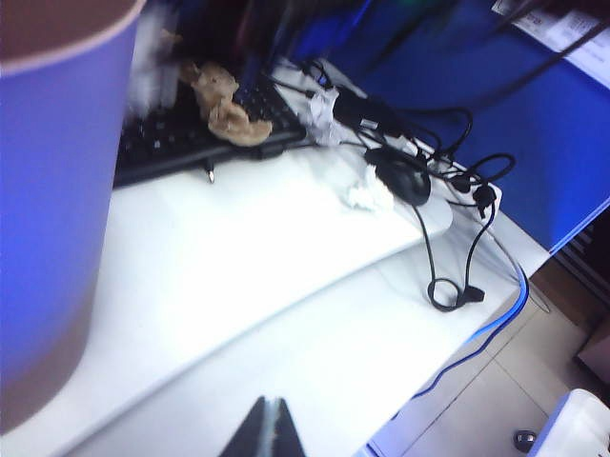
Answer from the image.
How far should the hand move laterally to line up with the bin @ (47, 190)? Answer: 0.08 m left or so.
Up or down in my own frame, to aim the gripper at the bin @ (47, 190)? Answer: Move up.
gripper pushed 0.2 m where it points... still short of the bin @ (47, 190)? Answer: no
